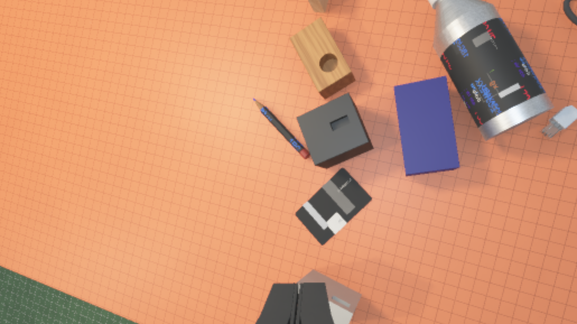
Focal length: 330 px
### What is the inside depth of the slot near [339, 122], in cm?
0.7

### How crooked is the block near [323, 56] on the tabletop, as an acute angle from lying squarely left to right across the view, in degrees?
62

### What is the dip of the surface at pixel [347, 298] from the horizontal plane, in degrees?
89

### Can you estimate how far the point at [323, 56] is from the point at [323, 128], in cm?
9.3

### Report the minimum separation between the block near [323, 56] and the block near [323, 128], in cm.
2.4

